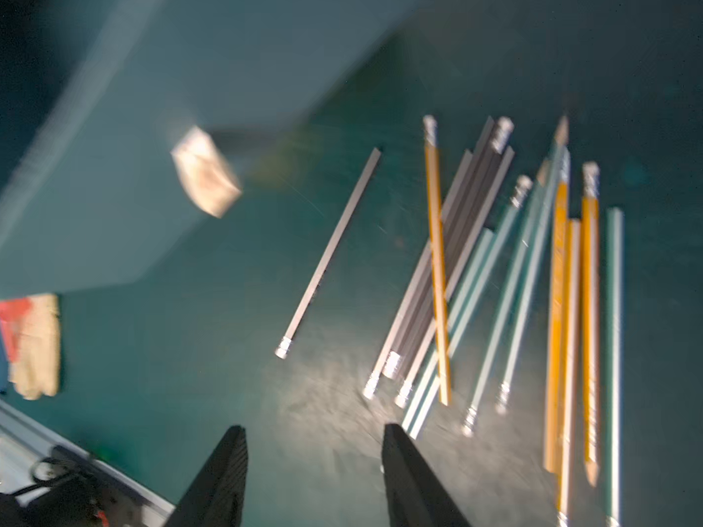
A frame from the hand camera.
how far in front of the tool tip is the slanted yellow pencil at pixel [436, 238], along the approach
16.7 cm or so.
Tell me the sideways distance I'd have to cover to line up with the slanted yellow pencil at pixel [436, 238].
I'd say 8.9 cm right.
